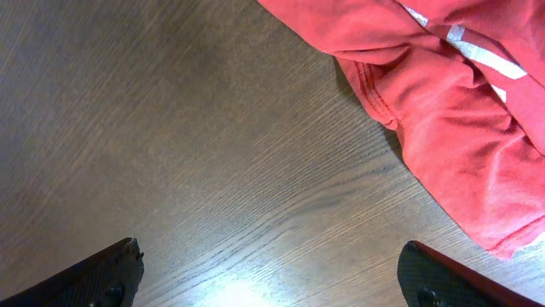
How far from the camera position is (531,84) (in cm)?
16.3

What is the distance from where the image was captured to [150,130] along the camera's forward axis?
9.40 inches

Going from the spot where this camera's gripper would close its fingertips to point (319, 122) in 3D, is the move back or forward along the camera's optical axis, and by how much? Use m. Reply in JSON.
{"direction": "forward", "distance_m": 0.115}

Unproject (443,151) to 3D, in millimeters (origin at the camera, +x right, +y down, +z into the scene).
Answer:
(124, -1, 197)

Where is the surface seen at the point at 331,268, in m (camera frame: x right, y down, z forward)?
(0.058, 0.109, 0.260)

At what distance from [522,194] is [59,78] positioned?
1.233ft

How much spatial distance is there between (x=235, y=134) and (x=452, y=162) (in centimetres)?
16.4

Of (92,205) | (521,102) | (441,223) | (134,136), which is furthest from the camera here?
(92,205)

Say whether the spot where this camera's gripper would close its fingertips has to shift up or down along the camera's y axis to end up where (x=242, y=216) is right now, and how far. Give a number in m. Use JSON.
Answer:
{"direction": "down", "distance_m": 0.024}

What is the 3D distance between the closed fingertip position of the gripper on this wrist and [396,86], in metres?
0.132

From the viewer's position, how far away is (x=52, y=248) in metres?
0.326

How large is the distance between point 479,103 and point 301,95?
117 millimetres

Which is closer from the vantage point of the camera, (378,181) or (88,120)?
(378,181)

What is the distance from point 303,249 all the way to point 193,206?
0.363ft

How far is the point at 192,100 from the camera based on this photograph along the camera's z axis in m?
0.221

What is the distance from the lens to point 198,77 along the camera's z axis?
21.3cm

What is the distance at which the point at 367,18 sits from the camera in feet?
0.548

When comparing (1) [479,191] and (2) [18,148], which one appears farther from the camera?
(2) [18,148]

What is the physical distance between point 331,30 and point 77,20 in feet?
0.640

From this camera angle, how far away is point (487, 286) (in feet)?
0.205

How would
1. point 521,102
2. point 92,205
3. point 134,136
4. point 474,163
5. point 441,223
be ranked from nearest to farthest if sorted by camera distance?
point 521,102 < point 474,163 < point 441,223 < point 134,136 < point 92,205

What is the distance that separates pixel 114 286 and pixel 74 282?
18mm

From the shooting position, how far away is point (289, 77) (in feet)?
0.659

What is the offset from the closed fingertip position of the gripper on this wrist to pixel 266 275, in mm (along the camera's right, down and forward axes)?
(-3, 89, 183)

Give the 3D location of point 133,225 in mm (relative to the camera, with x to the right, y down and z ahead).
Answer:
(-142, 76, 286)

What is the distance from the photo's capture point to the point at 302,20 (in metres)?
0.175

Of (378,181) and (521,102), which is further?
(378,181)
